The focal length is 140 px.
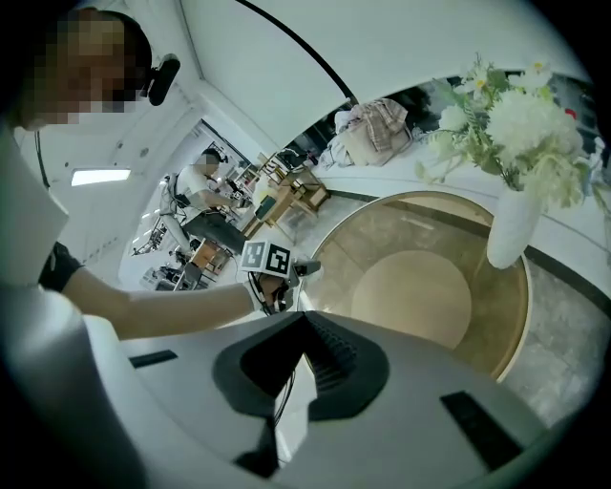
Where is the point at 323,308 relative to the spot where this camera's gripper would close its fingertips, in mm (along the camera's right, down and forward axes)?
(74, 208, 411)

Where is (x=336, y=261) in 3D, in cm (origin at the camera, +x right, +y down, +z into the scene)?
(13.0, 9.0, 59.3)

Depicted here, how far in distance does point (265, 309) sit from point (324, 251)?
1.104ft

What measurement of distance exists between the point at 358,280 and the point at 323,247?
0.25 meters

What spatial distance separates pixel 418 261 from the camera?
19.78 inches

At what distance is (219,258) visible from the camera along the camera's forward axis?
3.44m

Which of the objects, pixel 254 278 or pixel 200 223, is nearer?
pixel 254 278

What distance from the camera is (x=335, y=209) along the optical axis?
151.3cm

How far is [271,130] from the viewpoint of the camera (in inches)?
68.24

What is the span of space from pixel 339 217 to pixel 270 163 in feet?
2.99

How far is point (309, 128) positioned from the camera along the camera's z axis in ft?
4.41

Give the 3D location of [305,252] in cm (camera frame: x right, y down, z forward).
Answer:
(0.4, 12.7, 142.6)

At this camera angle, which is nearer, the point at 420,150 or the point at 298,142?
the point at 420,150

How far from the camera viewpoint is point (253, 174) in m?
3.39

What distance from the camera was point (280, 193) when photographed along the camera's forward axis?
5.137 ft

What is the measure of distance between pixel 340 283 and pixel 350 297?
0.09 metres

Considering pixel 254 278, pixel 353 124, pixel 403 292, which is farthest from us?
pixel 353 124

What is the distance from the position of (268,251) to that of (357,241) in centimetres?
43.4

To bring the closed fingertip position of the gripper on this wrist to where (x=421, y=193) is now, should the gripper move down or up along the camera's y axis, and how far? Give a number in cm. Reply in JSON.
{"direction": "up", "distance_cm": 20.0}

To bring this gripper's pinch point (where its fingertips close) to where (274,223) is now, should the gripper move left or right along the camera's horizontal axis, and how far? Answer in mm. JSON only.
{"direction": "left", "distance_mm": 325}

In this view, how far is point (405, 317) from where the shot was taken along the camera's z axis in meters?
0.43

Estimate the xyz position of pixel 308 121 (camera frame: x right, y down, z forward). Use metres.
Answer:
(0.030, -1.072, 1.091)

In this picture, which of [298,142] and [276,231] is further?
[276,231]

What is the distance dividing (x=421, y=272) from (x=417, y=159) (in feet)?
1.73

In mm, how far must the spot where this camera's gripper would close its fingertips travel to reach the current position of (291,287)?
213

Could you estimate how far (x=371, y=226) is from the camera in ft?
1.80

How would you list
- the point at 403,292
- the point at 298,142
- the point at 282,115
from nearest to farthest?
1. the point at 403,292
2. the point at 282,115
3. the point at 298,142
